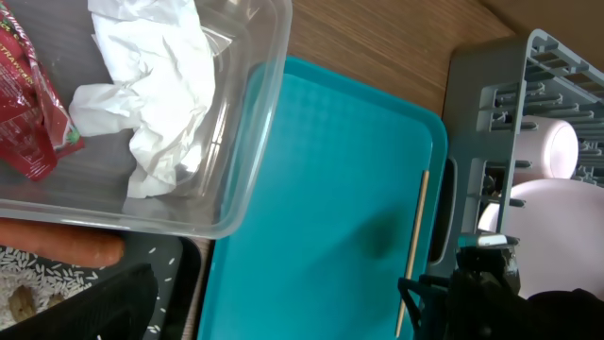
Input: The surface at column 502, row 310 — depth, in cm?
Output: 7.0 centimetres.
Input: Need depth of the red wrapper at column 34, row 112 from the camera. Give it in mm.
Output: 215 millimetres.
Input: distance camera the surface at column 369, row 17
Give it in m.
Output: 0.379 metres.
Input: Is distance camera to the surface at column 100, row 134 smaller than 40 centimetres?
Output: Yes.
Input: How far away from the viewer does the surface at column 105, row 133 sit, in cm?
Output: 25.3 centimetres.
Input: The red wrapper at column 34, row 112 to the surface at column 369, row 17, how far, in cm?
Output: 35.2 centimetres.
